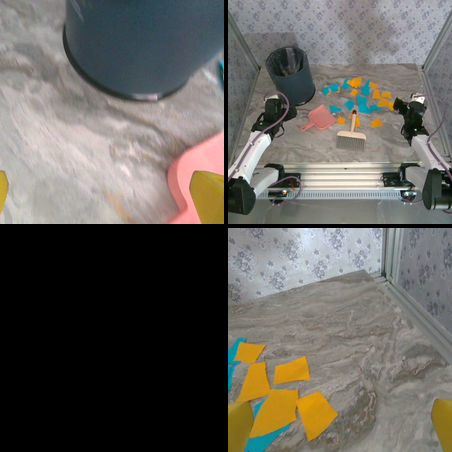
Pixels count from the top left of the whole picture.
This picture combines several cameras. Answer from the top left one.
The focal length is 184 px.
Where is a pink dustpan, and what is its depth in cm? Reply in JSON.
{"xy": [205, 163], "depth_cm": 25.9}
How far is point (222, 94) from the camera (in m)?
0.307
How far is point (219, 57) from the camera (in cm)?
33.5
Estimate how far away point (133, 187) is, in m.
0.236
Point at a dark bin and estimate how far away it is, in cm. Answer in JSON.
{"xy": [150, 42], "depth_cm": 17.2}
